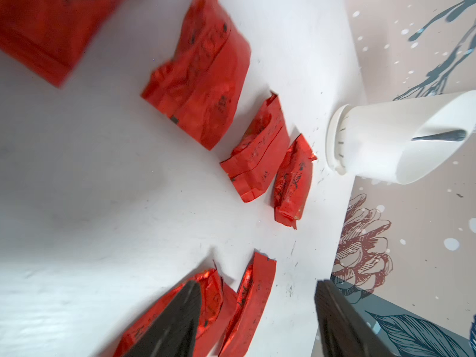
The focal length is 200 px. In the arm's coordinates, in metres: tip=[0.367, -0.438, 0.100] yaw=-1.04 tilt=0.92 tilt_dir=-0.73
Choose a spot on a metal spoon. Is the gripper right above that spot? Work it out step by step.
Metal spoon: at (456, 135)
Going straight down, the gripper lands at: (171, 232)
Offset right in the picture: about 0.351 m
Offset up in the picture: about 0.056 m
Picture right, in the arm's axes = (cos(yaw), sin(yaw)) = (cos(-1.04), sin(-1.04)) = (0.506, -0.862)
Picture up, in the arm's axes = (-sin(yaw), cos(yaw)) = (0.862, 0.506)
Move = offset right * picture right + offset up * picture up = 0.351 * (0.506, -0.862) + 0.056 * (0.862, 0.506) = (0.226, -0.274) m
Goal = tip + move = (0.367, -0.438) + (0.226, -0.274) = (0.593, -0.712) m
Distance to move = sqrt(0.226^2 + (-0.274)^2) = 0.355 m
Lined up (within 0.02 m)? 0.355 >= 0.02, so no
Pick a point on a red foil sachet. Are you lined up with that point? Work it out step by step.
Red foil sachet: at (194, 87)
Going straight down, the gripper lands at: (171, 232)
Offset right in the picture: about 0.012 m
Offset up in the picture: about 0.092 m
Picture right, in the arm's axes = (cos(yaw), sin(yaw)) = (cos(-1.04), sin(-1.04)) = (0.506, -0.862)
Picture up, in the arm's axes = (-sin(yaw), cos(yaw)) = (0.862, 0.506)
Move = offset right * picture right + offset up * picture up = 0.012 * (0.506, -0.862) + 0.092 * (0.862, 0.506) = (0.085, 0.036) m
Goal = tip + move = (0.367, -0.438) + (0.085, 0.036) = (0.452, -0.402) m
Distance to move = sqrt(0.085^2 + 0.036^2) = 0.092 m
Lined up (within 0.02 m)? 0.092 >= 0.02, so no
